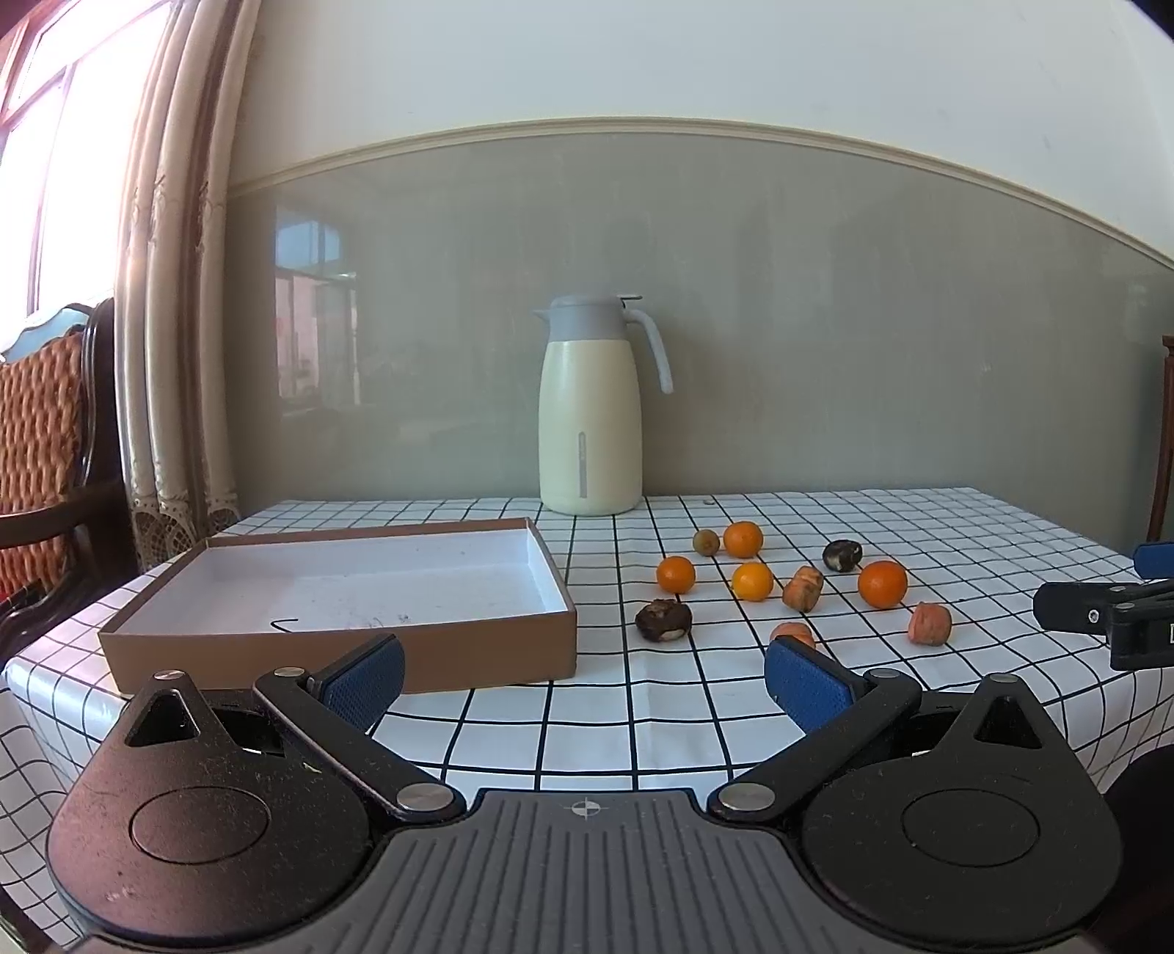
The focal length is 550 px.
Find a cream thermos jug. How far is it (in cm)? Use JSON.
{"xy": [588, 392], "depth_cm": 65.4}
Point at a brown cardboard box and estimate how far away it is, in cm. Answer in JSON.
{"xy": [462, 634], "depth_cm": 30.9}
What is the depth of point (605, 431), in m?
0.67
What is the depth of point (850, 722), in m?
0.08
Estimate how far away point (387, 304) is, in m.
0.75
